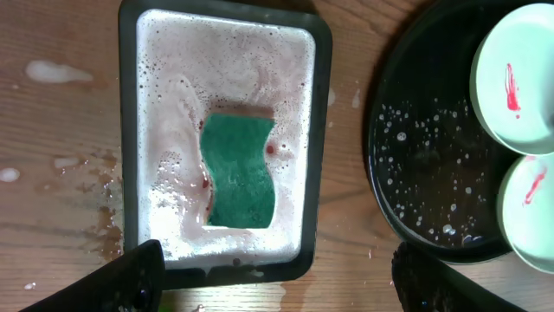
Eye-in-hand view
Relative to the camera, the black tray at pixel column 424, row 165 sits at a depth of 35.8 cm.
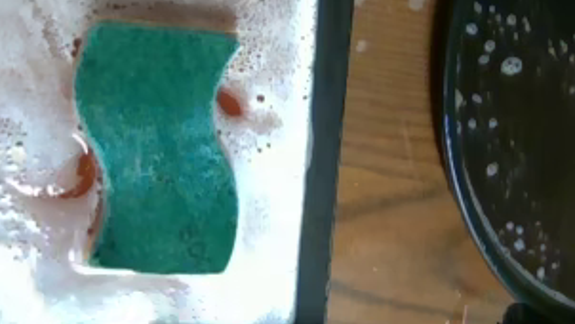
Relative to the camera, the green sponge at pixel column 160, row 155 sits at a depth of 27.5 cm.
